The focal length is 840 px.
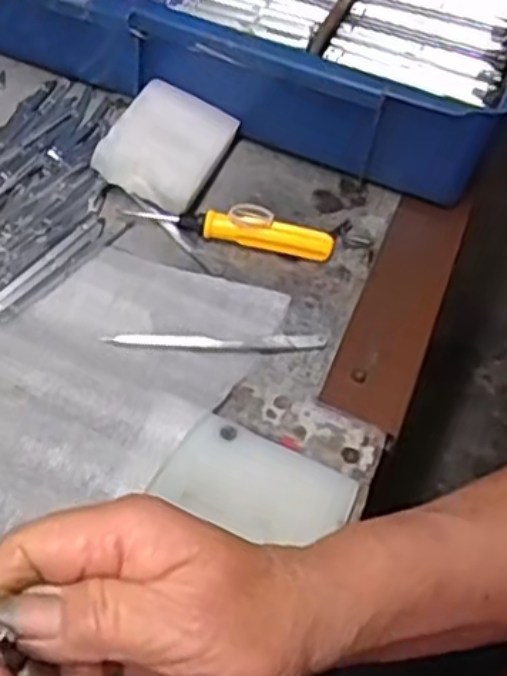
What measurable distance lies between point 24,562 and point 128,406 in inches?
5.10

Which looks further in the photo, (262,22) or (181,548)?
(262,22)

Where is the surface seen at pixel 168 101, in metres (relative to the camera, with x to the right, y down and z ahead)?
(-0.049, -0.138, 0.479)

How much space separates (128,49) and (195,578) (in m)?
0.332

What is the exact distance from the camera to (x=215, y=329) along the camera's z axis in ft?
1.383

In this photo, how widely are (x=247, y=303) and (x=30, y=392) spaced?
11.8cm

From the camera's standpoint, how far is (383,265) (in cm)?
46.0

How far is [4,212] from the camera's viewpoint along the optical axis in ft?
1.405

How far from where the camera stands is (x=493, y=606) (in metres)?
0.317

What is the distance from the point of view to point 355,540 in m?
0.305

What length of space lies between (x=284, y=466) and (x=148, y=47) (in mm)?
249

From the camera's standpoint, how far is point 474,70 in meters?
0.465

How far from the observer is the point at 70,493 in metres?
0.353

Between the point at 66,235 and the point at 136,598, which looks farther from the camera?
the point at 66,235

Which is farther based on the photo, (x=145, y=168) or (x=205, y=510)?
(x=145, y=168)

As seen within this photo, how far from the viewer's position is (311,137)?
1.565ft

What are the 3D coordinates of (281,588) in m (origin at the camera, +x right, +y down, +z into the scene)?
(0.007, 0.075, 0.272)

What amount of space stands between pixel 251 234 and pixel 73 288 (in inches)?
3.89

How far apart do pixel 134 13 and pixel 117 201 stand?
0.106 metres

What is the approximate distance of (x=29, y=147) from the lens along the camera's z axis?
47.1cm

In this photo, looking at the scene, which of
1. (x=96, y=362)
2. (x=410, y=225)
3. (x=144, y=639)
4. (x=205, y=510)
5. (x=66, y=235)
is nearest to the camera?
(x=144, y=639)

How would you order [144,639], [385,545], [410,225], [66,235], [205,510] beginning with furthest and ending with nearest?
[410,225] > [66,235] > [205,510] > [385,545] > [144,639]

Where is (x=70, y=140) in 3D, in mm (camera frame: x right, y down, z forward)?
(-107, -116, 478)
